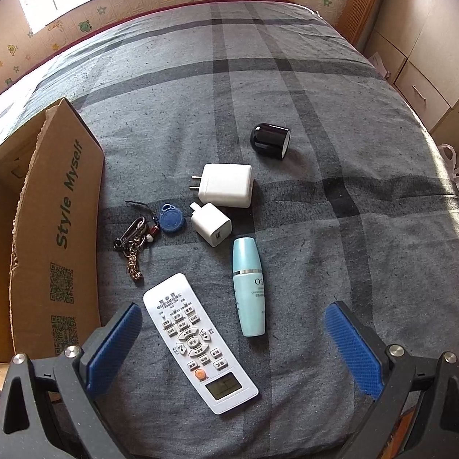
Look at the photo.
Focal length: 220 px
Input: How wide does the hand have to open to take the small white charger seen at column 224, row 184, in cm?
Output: 5.3 centimetres.
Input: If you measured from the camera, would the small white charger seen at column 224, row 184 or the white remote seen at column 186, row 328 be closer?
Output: The white remote.
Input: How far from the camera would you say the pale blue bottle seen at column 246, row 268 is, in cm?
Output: 19.2 centimetres.
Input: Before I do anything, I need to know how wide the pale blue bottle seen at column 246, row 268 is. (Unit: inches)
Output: 1.0 inches.
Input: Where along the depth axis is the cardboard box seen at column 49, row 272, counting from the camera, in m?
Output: 0.132 metres.
